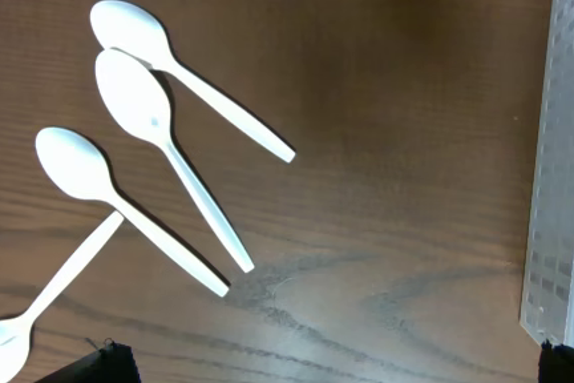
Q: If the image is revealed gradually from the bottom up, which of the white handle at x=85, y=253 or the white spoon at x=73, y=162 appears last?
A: The white spoon
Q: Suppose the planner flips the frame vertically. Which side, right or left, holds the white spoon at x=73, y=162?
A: Left
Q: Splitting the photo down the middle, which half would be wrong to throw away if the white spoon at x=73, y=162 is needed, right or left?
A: Left
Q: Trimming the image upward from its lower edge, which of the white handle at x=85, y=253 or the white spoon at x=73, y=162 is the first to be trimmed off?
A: The white handle
